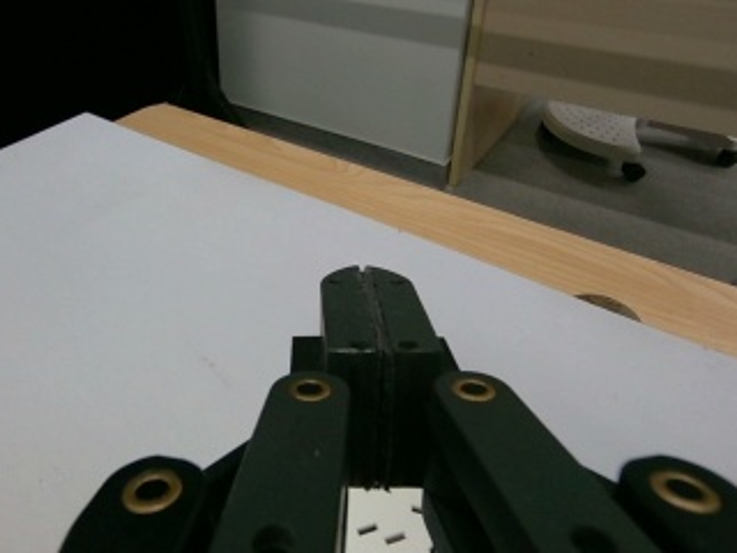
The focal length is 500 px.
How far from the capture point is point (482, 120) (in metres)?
1.586

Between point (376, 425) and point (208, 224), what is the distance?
0.335m

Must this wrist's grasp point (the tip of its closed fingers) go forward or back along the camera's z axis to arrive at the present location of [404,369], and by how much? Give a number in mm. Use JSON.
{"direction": "back", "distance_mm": 33}

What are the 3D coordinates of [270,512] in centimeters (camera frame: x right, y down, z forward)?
(-1.0, 2.4, 5.0)

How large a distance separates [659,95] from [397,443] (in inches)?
54.92

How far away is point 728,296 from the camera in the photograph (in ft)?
1.214

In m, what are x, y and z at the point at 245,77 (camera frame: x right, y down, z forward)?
(-0.441, -0.711, 1.747)

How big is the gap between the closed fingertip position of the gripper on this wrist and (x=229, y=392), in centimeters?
18.2

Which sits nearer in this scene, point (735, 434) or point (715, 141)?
point (735, 434)

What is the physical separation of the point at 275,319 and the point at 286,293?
0.077 ft

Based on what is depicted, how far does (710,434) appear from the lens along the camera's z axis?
0.264m

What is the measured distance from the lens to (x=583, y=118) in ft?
5.743

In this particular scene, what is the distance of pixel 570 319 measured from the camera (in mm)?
320

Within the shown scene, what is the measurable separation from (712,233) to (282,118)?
4.439 ft

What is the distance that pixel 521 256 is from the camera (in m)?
0.395

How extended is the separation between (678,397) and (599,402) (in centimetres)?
4.2

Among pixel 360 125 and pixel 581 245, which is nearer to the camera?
pixel 581 245

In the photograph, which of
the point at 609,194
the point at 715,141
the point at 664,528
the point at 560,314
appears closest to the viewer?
the point at 664,528

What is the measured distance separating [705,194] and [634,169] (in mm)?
204

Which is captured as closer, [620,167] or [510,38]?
[510,38]

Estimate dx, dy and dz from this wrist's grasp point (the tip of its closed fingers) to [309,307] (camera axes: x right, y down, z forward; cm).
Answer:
(-3.6, 1.4, 20.8)

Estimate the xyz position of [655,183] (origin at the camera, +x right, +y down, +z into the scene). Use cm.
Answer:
(87.8, -28.8, 163.1)

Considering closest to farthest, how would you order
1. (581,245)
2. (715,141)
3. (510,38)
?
1. (581,245)
2. (510,38)
3. (715,141)

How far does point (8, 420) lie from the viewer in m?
0.248

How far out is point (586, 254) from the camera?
40.1 centimetres

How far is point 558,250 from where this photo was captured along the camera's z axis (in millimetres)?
403

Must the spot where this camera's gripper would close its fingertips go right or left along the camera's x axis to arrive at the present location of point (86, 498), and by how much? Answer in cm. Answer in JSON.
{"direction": "left", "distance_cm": 12.9}
